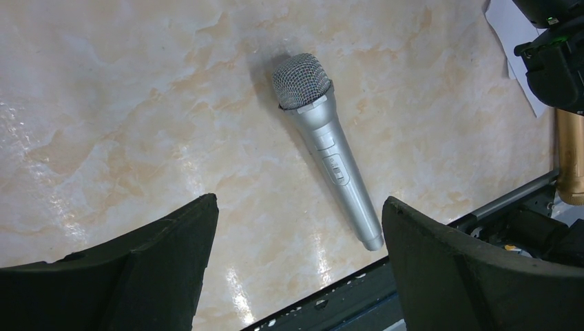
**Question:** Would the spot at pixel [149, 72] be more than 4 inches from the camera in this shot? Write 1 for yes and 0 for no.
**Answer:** 1

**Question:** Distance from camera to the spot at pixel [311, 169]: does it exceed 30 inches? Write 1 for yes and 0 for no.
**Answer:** 0

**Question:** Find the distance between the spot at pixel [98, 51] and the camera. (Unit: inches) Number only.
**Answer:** 8.1

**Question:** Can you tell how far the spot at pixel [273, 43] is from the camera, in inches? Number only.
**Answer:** 9.9

